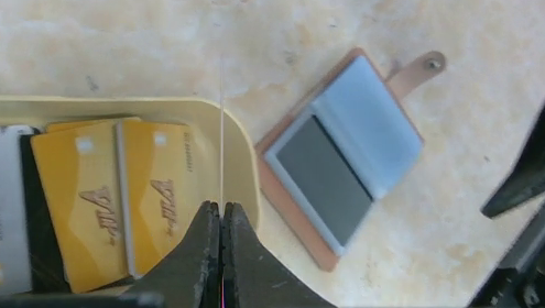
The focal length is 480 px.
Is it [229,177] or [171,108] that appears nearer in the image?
[171,108]

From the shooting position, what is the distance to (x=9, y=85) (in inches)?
9.68

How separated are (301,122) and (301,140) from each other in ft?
0.05

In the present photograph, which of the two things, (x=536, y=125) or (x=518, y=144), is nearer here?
(x=536, y=125)

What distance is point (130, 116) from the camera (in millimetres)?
267

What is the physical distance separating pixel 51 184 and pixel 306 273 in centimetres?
18.8

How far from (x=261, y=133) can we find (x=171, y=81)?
2.93 inches

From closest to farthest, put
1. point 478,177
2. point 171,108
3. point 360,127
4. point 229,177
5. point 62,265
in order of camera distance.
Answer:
point 62,265 → point 171,108 → point 229,177 → point 360,127 → point 478,177

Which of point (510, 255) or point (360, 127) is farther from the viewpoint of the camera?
point (510, 255)

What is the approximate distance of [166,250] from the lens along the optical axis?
0.26 m

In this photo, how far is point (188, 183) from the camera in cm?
28.9

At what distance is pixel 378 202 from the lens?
0.40 m

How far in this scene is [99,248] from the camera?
9.60 inches

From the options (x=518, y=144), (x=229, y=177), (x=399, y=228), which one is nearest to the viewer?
(x=229, y=177)

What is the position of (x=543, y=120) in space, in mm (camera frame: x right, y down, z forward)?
(145, -18, 272)

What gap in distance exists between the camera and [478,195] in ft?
1.56

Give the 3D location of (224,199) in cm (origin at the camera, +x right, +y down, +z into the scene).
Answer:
(-3.2, 2.9, 30.3)

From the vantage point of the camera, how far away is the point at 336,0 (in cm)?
40.5

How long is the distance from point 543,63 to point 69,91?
1.795 ft

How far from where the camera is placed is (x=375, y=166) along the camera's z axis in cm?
38.2

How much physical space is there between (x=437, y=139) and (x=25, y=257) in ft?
1.19

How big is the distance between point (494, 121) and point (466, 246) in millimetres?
142

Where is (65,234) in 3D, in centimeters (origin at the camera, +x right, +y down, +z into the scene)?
(-10.7, 4.2, 23.6)
